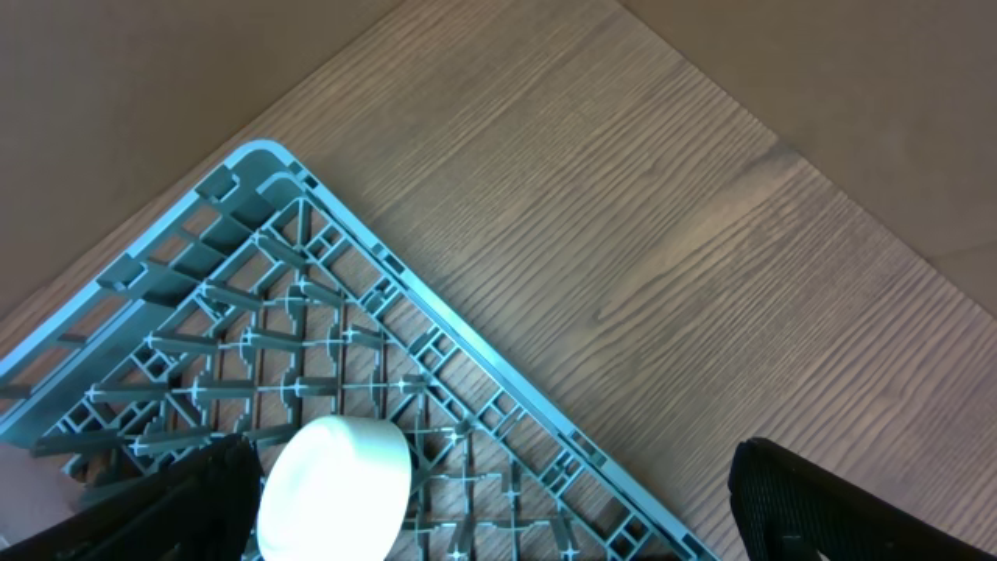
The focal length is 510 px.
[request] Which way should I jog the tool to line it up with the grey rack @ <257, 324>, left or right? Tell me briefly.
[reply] Measured against the claw, the grey rack @ <257, 324> lies left.
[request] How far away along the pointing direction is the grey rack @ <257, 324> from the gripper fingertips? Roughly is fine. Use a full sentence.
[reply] Along the gripper's pointing direction, the grey rack @ <257, 324> lies ahead of the fingertips by 0.32 m.
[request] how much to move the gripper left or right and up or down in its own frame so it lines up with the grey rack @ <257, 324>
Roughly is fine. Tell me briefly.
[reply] You'd move 0.22 m to the left and 0.16 m down.
